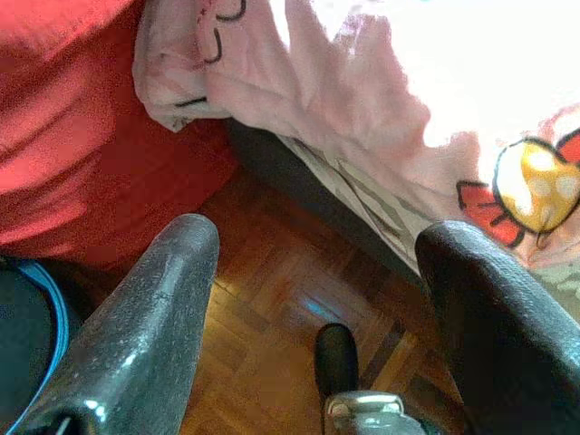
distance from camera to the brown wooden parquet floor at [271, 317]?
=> 63 cm.
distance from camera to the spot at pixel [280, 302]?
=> 64 cm.
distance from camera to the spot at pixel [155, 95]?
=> 37 cm.
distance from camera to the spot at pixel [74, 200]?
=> 41 cm.
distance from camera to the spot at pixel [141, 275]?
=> 7 cm.
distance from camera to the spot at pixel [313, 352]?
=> 62 cm.
